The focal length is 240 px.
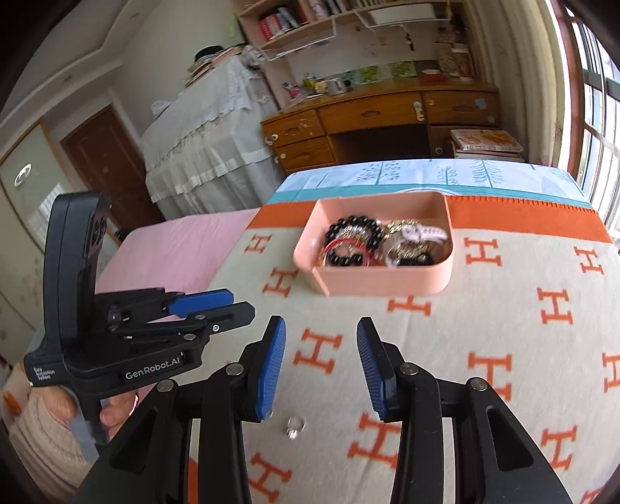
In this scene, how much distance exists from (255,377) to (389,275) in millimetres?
174

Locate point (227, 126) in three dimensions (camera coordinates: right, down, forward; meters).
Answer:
(-0.544, -0.813, 1.127)

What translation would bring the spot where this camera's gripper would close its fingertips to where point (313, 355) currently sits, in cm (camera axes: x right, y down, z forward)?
(-0.9, 5.5, 10.6)

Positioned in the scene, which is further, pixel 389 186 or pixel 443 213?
pixel 389 186

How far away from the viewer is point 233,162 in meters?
1.26

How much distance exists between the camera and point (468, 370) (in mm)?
167

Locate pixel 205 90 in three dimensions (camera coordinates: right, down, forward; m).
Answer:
(-0.753, -1.150, 1.089)

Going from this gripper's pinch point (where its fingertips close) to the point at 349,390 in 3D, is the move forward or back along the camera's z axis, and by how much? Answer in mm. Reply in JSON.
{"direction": "forward", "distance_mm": 68}

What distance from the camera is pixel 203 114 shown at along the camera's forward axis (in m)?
1.17

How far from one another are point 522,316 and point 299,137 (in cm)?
122.8

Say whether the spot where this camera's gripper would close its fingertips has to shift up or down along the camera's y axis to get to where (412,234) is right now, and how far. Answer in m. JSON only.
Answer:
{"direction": "up", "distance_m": 0.069}

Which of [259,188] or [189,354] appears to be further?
[259,188]

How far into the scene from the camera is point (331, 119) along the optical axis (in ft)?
3.22

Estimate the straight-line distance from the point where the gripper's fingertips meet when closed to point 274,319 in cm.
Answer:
2.9

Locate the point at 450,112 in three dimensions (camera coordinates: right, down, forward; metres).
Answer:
(0.542, -0.648, 0.727)

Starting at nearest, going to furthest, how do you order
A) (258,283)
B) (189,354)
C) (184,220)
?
(189,354), (258,283), (184,220)

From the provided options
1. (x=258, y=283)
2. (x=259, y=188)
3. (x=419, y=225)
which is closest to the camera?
(x=419, y=225)

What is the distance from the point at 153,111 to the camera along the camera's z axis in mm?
1335

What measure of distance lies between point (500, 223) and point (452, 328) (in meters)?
0.17

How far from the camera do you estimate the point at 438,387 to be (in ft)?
0.21

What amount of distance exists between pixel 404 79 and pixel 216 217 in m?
1.22

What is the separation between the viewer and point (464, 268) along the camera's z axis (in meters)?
0.23

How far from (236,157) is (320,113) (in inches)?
22.15

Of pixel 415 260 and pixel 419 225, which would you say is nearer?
pixel 419 225

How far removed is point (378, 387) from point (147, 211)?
347.6cm

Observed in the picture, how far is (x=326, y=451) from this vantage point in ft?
0.54

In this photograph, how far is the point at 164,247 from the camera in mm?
908
